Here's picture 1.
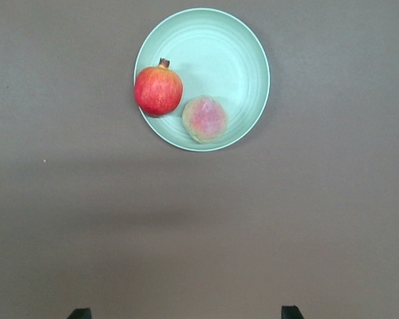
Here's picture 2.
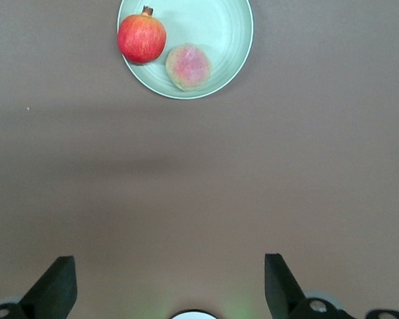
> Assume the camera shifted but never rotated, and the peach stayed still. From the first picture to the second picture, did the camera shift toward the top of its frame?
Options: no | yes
no
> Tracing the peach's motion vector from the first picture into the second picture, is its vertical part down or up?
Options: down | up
up
